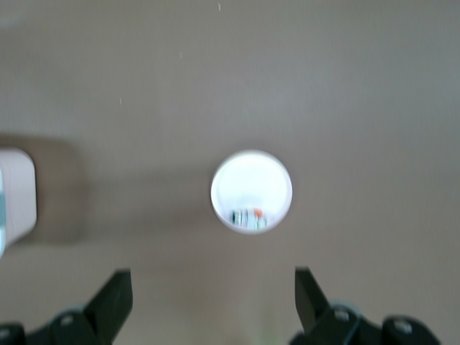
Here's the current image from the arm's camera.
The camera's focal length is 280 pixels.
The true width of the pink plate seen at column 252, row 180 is 18.6cm.
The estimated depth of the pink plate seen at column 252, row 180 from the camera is 64.5cm.
